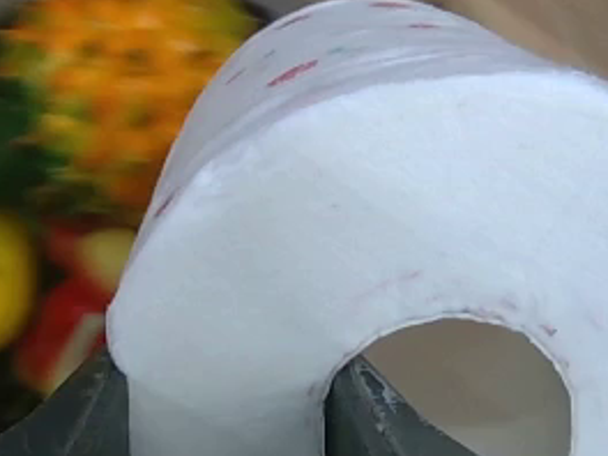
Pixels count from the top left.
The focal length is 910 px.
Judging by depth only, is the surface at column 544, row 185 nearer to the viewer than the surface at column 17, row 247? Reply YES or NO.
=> YES
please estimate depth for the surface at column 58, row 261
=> 15.6 in, roughly.
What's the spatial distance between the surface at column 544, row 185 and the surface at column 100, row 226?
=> Somewhere around 10.9 in.
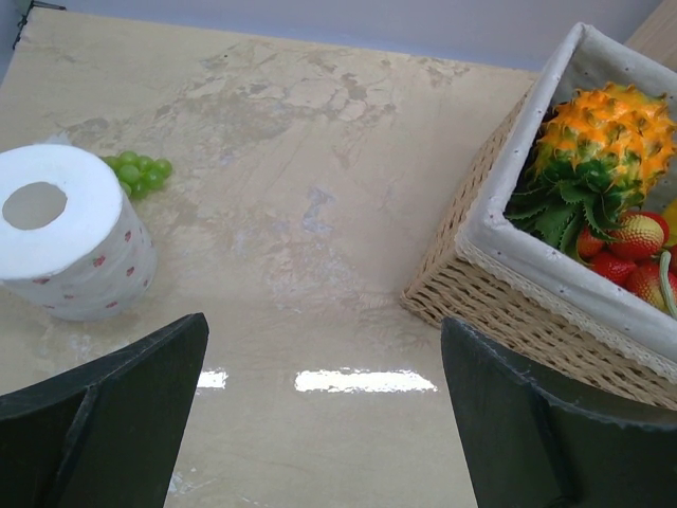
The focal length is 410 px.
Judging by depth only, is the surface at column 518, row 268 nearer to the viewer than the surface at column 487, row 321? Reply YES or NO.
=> YES
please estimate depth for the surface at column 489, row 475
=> 4.0 in, roughly.
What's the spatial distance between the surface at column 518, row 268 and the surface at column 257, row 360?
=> Somewhere around 9.4 in.
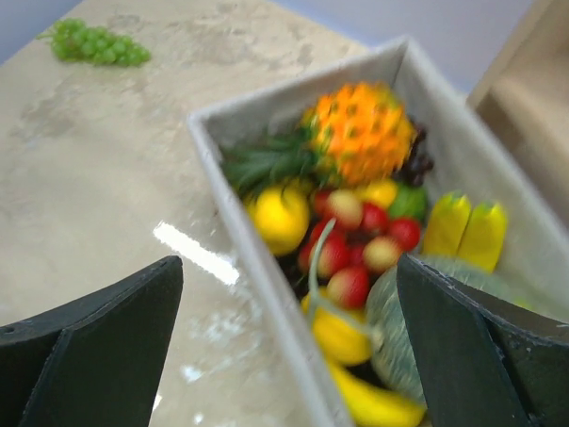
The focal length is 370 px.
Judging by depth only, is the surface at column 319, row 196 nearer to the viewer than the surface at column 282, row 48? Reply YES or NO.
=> YES
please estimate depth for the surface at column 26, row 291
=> 18.0 in, roughly.
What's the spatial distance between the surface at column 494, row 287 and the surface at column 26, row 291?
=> Somewhere around 20.2 in.
